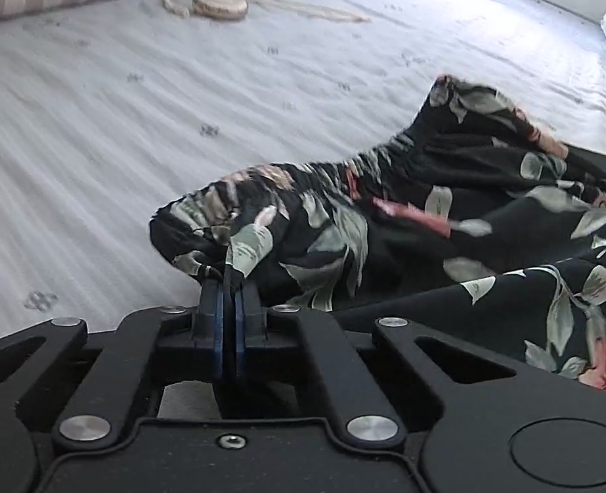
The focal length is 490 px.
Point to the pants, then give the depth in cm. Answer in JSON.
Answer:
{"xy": [530, 227], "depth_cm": 23.5}

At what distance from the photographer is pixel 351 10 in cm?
62.0

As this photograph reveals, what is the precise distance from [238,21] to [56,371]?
48.6cm

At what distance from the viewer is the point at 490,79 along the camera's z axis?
51.8 cm

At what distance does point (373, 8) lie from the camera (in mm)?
649

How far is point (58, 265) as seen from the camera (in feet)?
0.635

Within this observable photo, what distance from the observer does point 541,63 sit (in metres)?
0.658

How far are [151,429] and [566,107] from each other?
1.948 feet

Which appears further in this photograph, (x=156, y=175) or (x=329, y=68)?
(x=329, y=68)

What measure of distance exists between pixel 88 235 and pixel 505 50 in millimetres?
653

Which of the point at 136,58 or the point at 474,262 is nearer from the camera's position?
the point at 474,262

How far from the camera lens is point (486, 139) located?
304mm

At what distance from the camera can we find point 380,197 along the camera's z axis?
0.845 feet

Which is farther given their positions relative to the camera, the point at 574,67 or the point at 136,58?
the point at 574,67

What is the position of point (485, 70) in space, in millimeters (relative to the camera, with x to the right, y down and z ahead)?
(229, -205, 543)

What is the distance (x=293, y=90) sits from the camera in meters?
0.375

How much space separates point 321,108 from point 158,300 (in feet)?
0.718

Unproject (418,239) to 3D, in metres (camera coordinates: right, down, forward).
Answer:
(0.053, -0.002, 0.221)
